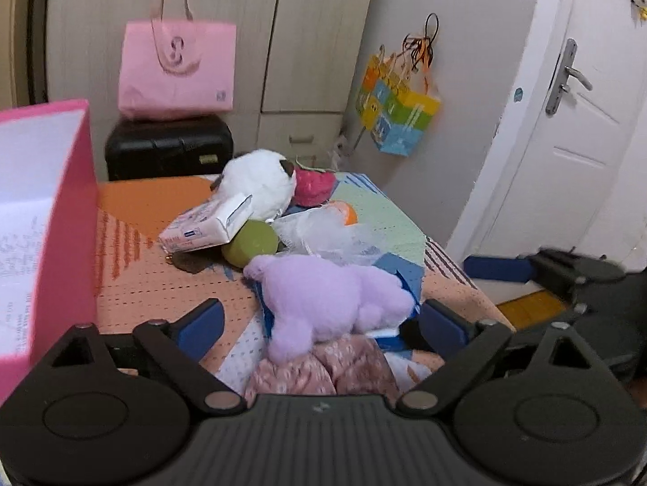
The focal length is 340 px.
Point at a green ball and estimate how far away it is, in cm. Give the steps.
Pixel: (250, 244)
Opposite edges: (232, 266), (271, 226)
Apparent span = √((271 - 232)² + (266 - 226)²) = 56 px
True span ≈ 4.6 cm
Distance = focal length × true span / apparent span = 340 × 4.6 / 56 = 27.9 cm
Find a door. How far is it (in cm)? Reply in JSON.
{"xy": [585, 104], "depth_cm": 73.3}
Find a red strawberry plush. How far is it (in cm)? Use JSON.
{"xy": [313, 185], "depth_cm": 37.2}
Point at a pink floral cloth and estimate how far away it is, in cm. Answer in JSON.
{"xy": [324, 370], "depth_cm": 18.6}
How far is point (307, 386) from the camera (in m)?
0.171
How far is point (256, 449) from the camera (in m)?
0.047
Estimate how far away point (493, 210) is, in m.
0.854
